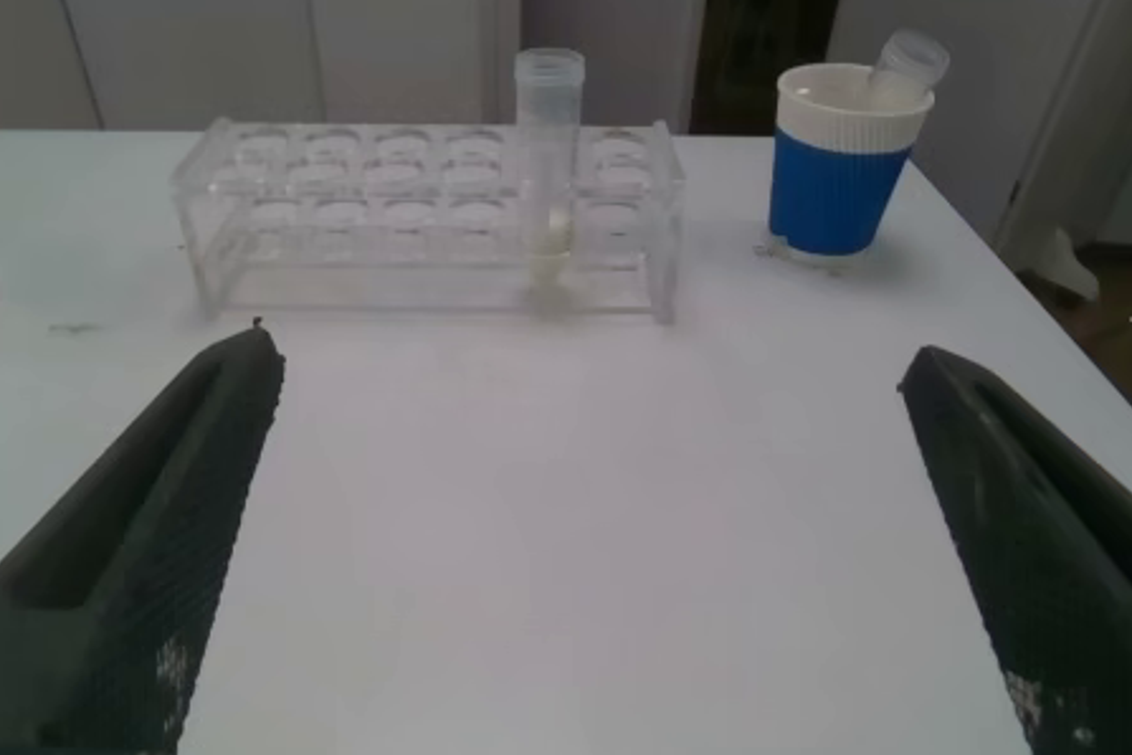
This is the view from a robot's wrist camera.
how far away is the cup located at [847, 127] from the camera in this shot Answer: ~15.8 in
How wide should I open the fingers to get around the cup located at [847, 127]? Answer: ~2.6 in
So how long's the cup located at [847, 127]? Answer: ~4.3 in
